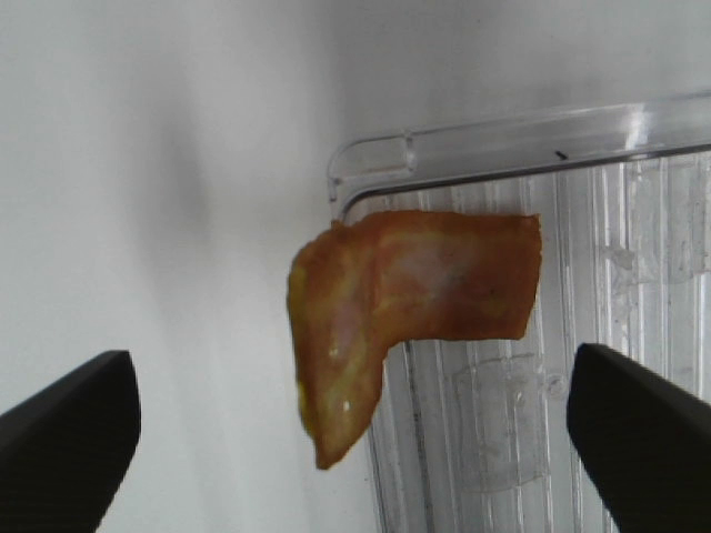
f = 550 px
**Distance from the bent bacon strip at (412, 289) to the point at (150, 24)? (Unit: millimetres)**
115

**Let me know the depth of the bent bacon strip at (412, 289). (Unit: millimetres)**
177

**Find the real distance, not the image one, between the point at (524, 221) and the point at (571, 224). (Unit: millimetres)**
18

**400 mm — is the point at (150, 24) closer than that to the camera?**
Yep

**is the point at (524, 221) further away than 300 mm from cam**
Nope

